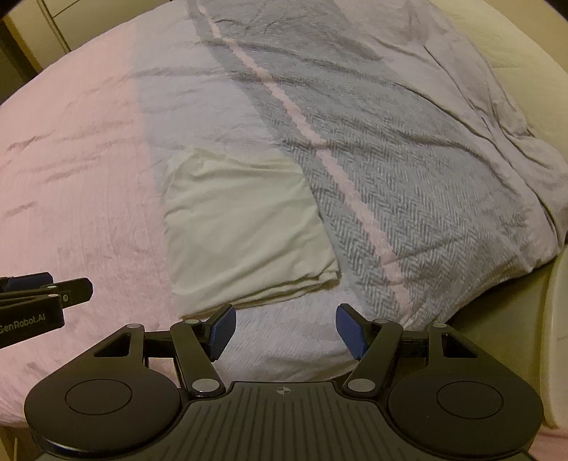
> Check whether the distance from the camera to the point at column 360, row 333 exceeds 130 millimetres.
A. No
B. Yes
A
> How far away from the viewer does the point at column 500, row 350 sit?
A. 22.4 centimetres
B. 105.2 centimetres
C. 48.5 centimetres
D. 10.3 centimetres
C
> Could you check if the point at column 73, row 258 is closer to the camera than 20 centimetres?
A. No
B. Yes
A
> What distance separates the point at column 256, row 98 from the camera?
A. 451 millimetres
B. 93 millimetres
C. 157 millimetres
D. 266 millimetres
A
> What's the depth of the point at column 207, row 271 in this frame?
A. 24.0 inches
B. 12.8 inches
B
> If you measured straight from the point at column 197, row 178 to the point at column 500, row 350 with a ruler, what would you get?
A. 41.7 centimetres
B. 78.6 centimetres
B
